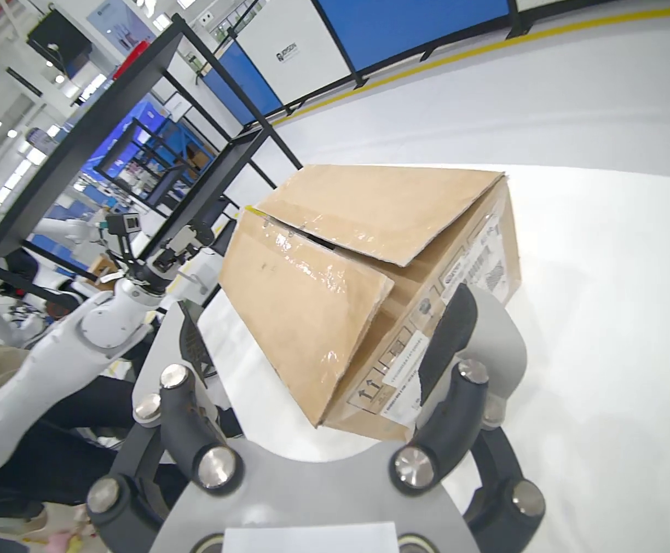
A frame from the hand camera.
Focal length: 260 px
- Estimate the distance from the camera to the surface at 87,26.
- From the viewpoint of this photo, the surface at 87,26 is 2.12 m away.
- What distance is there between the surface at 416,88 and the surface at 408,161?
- The actual distance between the surface at 416,88 and the surface at 408,161 is close to 0.92 m.
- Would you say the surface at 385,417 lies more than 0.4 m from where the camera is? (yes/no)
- no
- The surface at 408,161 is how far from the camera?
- The surface at 408,161 has a depth from the camera of 1.58 m.
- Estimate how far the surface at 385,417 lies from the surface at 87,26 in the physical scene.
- The estimated distance from the surface at 385,417 to the surface at 87,26 is 3.94 m.
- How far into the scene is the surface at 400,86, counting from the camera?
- The depth of the surface at 400,86 is 2.21 m.
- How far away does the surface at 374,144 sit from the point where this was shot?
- The estimated depth of the surface at 374,144 from the camera is 1.91 m.
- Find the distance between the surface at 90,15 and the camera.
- From the lens, the surface at 90,15 is about 2.10 m away.
